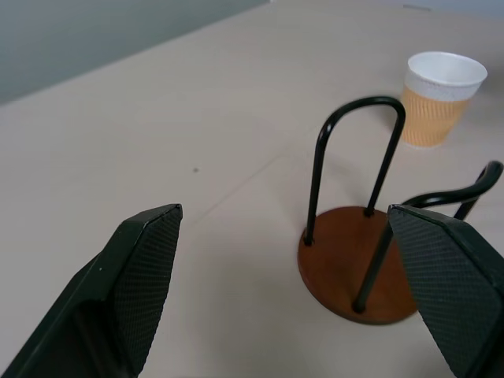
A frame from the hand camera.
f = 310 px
**Question:** Give me the depth of the cup.
**Answer:** 0.29 meters

**Question:** Whats the length of the cup
**Answer:** 0.10 meters

